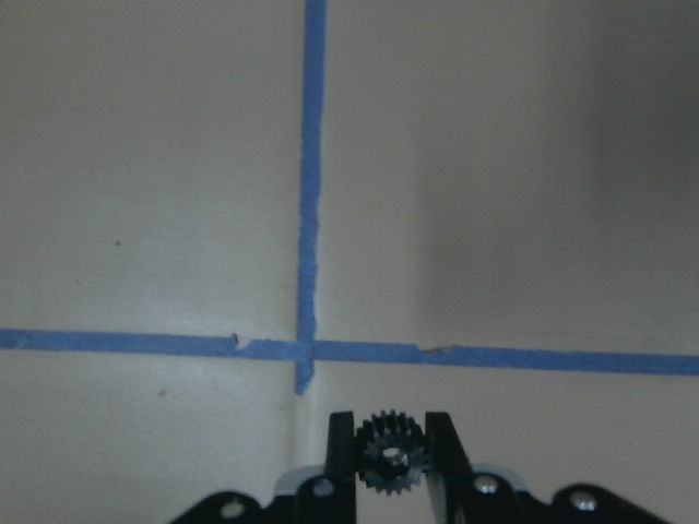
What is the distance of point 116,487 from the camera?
25.7cm

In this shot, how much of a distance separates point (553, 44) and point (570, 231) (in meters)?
0.088

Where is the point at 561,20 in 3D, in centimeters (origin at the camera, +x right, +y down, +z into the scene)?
(9.8, -11.2, 23.5)

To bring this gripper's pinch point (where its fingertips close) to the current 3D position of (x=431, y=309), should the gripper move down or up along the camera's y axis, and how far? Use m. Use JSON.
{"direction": "up", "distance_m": 0.035}

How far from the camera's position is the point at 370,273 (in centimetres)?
24.6

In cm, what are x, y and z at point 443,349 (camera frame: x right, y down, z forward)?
(4.5, 4.3, 24.9)

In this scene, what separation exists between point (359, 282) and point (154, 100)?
13.0 cm

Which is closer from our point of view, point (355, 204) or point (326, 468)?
point (326, 468)

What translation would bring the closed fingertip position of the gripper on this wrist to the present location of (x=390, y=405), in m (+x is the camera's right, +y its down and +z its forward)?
(0.007, 0.014, 0.092)

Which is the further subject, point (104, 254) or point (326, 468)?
point (104, 254)

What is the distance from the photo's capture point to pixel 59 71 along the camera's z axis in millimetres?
240

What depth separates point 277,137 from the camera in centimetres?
24.1

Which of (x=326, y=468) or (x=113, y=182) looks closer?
(x=326, y=468)

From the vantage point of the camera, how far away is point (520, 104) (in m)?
0.239

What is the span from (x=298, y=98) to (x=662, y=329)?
0.681 ft

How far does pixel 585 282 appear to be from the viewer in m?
0.245

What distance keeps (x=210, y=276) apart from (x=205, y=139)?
6.6cm

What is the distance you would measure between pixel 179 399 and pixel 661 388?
238mm

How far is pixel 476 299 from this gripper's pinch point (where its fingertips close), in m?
0.107

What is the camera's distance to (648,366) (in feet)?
0.814

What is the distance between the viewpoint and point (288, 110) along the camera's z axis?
9.46 inches

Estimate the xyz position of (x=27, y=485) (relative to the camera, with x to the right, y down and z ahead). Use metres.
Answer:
(-0.166, 0.114, 0.258)

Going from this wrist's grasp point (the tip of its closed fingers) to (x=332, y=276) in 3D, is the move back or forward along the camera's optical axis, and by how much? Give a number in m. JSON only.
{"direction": "forward", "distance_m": 0.086}

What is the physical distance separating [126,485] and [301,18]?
0.806 feet

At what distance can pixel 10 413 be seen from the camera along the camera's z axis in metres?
0.255
